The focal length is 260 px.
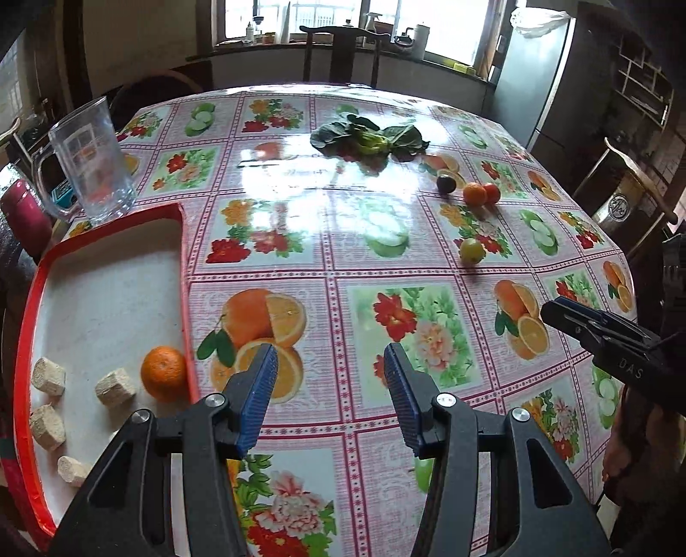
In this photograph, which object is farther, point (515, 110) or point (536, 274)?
point (515, 110)

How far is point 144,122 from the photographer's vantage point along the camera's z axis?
0.31m

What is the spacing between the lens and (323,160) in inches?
12.93

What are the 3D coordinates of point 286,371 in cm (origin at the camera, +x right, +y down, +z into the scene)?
(-3.0, 6.1, 17.2)

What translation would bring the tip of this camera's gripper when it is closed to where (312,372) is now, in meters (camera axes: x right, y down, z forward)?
(-0.012, 0.028, 0.043)

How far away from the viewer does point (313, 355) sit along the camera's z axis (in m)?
0.18

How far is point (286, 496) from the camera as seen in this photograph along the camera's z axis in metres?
0.12

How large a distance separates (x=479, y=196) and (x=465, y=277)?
0.453ft

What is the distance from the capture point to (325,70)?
109.3 cm

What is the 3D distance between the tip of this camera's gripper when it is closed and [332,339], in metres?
0.06

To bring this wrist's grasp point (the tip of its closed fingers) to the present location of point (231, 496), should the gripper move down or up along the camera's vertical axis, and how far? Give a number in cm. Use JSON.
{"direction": "down", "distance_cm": 1.8}

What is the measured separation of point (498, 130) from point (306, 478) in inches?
28.92

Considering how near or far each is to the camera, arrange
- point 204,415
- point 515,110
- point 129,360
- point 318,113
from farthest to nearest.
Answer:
point 515,110
point 318,113
point 129,360
point 204,415

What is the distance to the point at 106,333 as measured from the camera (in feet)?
0.54

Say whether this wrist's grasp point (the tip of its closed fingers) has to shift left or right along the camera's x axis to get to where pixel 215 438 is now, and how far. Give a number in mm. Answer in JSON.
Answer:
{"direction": "left", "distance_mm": 32}

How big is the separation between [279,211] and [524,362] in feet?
0.93

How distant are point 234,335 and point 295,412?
0.07m

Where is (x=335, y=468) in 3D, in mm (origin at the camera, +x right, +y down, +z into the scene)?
(4, 118, 136)

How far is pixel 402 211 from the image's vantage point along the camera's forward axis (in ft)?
0.93

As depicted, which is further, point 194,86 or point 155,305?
point 194,86

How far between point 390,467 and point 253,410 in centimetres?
11.7

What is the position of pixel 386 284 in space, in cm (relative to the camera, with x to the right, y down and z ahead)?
(4.9, 0.3, 22.3)

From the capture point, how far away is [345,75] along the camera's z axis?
3.568ft

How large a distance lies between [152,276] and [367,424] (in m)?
0.22

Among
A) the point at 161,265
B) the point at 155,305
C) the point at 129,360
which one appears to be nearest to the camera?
the point at 129,360

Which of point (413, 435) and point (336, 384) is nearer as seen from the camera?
point (413, 435)

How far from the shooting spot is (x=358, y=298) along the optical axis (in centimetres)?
21.2
